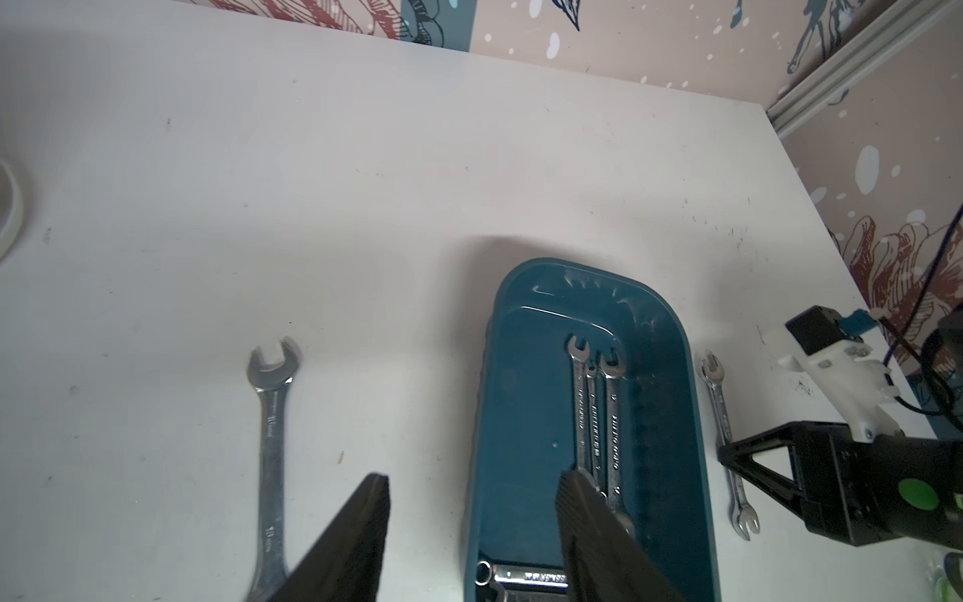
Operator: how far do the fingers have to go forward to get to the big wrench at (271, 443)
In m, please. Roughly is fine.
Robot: About 0.10 m, forward only.
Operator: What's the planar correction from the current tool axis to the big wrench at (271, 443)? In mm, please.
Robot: You'd move 140 mm left and 101 mm down.
